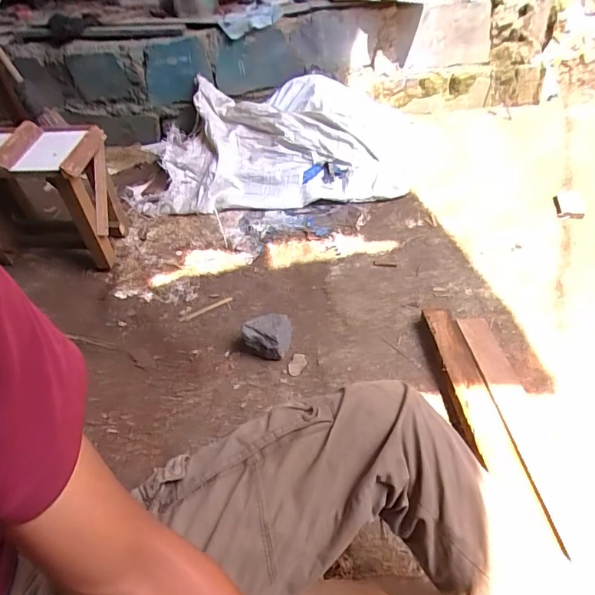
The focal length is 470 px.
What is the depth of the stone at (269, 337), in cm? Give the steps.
Edges: (240, 337), (291, 337)
Actual size ≈ 11.2 cm
Apparent size = 291 - 240 = 51 px
Depth = focal length · actual size / apparent size = 470 · 11.2 / 51 = 103.2 cm
